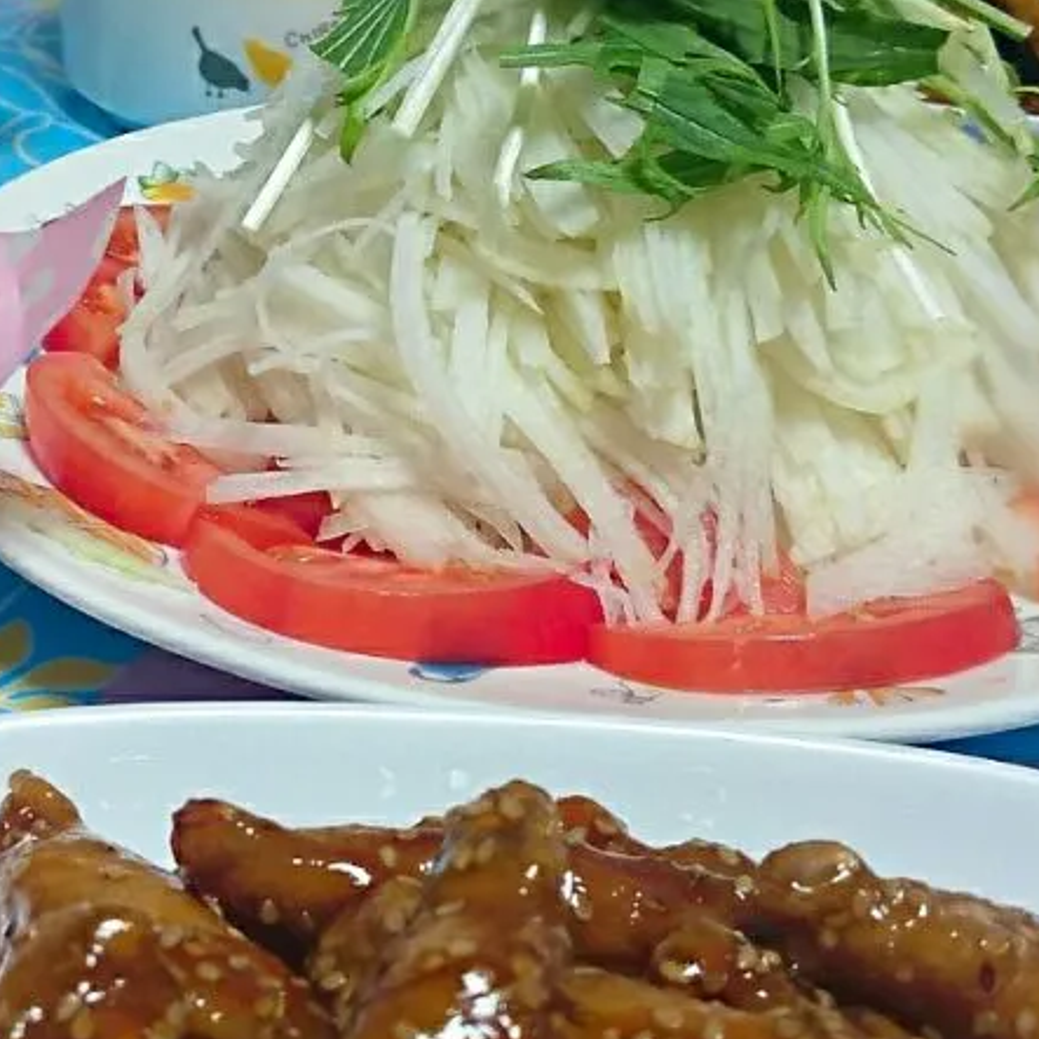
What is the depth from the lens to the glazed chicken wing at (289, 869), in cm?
28.9
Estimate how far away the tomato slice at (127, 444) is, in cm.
38.1
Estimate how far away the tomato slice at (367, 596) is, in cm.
35.6
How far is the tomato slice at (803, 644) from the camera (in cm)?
35.1
